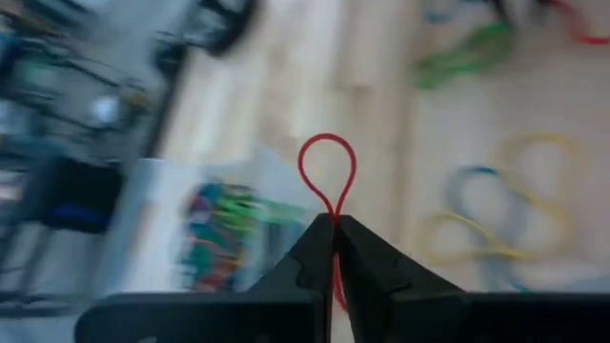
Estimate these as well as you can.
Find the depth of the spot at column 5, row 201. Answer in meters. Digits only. 2.153
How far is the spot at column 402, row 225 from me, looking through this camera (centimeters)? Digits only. 22.2
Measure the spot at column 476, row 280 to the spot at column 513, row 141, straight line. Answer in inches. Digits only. 3.6
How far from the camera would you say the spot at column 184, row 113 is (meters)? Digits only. 0.478
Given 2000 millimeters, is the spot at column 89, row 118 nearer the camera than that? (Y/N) N
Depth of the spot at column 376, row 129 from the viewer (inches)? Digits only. 10.3
